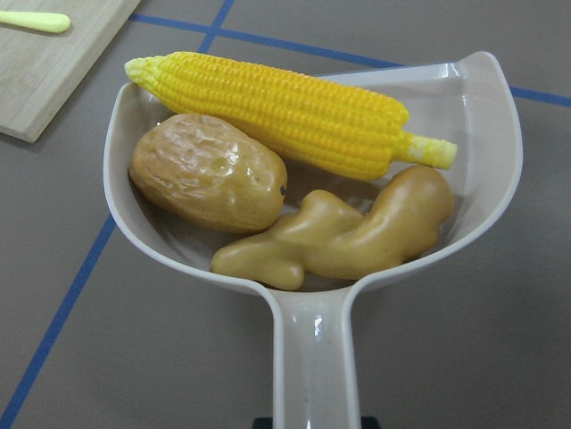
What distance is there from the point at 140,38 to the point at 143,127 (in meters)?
0.22

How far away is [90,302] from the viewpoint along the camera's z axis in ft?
1.04

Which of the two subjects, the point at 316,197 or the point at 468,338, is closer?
the point at 316,197

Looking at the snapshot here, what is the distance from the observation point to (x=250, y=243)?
0.714 ft

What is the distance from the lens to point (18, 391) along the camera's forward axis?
0.29 m

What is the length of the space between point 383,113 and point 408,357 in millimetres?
168

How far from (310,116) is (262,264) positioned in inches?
3.28

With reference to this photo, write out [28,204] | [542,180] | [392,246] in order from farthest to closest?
[28,204]
[542,180]
[392,246]

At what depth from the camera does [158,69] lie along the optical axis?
0.25 metres

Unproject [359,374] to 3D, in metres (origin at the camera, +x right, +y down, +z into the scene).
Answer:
(0.050, 0.106, 0.282)

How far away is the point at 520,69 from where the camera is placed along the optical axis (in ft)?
1.24

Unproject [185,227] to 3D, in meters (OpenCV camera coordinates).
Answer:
(-0.058, 0.006, 0.240)

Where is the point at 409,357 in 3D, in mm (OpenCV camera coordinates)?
(85, 96, 284)

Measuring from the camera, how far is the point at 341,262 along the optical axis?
0.696ft

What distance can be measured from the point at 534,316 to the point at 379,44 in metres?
0.28

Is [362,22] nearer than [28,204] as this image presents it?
No

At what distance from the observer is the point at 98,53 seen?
1.371ft

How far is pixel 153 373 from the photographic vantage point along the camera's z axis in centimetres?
29.2

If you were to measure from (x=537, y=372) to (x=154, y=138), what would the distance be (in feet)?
0.93

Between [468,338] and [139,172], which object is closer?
[139,172]

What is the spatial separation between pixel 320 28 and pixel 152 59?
220 millimetres

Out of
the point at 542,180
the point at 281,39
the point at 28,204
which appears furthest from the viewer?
the point at 281,39

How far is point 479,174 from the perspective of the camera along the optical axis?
0.23m
